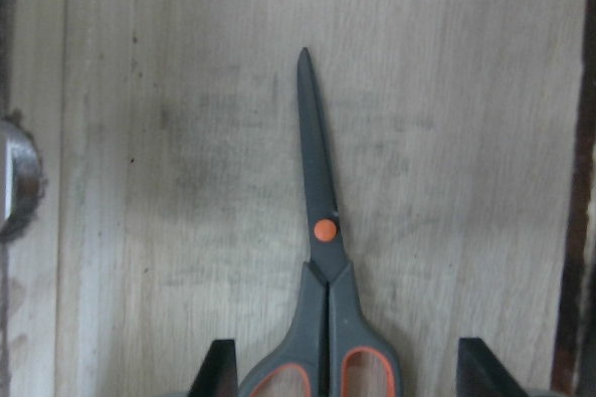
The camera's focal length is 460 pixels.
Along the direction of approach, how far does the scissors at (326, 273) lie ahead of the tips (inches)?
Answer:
1.8in
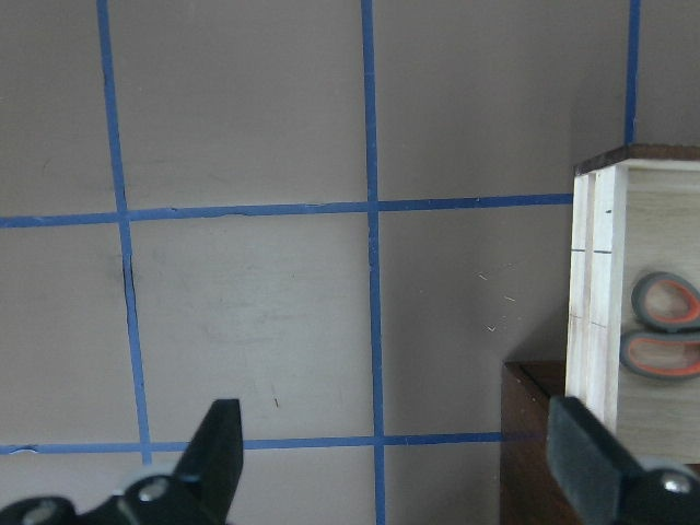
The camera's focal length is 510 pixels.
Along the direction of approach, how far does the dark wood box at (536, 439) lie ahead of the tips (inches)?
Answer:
9.4in
